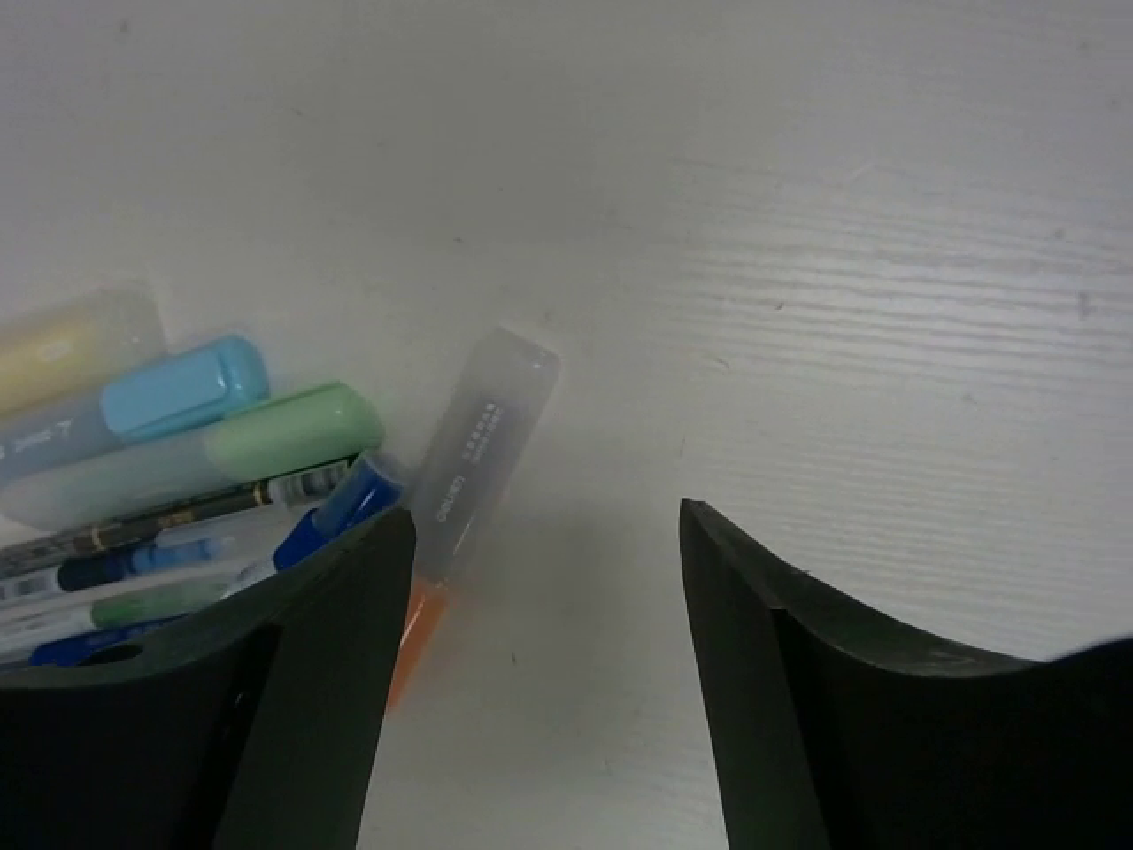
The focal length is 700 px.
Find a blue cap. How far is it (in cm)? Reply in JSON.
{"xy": [202, 385], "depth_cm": 20.4}
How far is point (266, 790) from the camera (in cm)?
7.7
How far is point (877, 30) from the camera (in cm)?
19.2
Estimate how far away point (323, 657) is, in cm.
9.4
